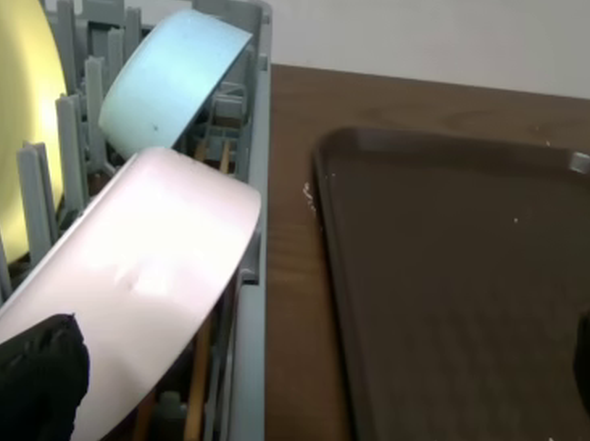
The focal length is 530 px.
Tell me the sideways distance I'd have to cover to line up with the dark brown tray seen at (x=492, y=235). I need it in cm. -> 12.8cm right
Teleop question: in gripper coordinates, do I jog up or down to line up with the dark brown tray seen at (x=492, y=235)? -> Down
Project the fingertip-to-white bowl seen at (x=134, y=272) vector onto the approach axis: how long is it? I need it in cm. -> About 5.9cm
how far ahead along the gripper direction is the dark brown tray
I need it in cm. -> About 25.9cm
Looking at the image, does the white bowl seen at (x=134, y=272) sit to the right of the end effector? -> No
